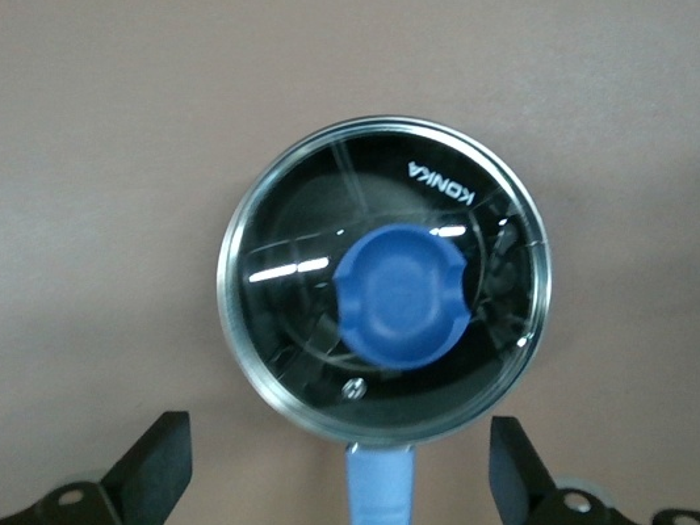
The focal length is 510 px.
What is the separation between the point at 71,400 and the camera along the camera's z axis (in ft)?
1.134

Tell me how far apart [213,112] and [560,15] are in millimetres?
244

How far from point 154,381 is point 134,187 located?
0.425ft

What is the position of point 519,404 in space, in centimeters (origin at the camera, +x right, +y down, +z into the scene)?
(12.0, 10.1, 35.6)

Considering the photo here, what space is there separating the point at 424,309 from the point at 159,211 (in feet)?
0.672

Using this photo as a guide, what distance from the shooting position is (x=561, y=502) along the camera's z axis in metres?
0.106

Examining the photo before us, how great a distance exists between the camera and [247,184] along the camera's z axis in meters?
0.339

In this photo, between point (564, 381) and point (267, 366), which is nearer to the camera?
point (267, 366)

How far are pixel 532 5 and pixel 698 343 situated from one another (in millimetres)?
268

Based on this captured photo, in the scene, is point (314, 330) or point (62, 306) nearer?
point (314, 330)

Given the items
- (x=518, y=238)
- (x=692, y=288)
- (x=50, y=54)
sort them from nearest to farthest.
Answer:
(x=518, y=238) < (x=50, y=54) < (x=692, y=288)

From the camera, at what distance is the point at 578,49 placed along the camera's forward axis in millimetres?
339

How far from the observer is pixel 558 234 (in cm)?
34.8

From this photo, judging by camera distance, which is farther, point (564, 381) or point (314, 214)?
point (564, 381)

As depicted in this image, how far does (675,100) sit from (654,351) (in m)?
0.179

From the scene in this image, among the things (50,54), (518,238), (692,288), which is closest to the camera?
(518,238)

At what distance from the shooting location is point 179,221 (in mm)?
339

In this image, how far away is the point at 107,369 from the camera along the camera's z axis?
34.5 centimetres

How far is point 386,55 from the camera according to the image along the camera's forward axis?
33.5cm

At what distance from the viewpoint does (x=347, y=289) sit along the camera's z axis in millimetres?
216

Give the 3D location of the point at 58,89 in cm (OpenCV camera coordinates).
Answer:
(-18.7, -11.1, 33.0)

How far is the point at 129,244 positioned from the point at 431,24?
0.814 ft

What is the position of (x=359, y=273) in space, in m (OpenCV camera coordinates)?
(0.004, 0.005, 0.216)
